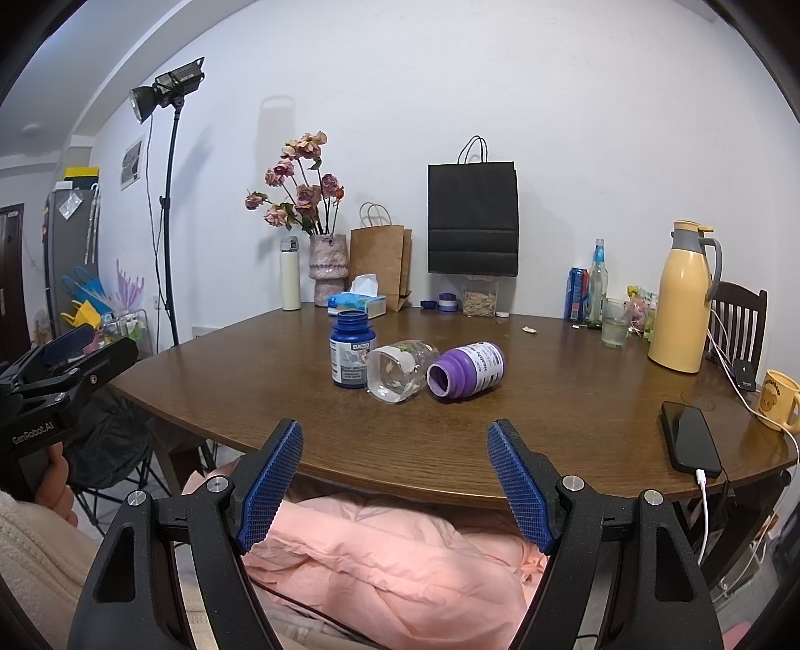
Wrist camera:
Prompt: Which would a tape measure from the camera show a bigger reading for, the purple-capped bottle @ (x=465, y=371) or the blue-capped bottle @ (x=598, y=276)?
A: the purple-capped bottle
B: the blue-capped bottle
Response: B

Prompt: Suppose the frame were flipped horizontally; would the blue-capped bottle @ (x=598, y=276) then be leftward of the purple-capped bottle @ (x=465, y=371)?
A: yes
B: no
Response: A

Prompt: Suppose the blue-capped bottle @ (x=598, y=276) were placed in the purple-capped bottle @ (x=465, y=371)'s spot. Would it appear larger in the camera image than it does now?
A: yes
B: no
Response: A

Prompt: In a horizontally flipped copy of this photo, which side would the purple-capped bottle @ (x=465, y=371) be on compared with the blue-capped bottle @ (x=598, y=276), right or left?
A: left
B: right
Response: B

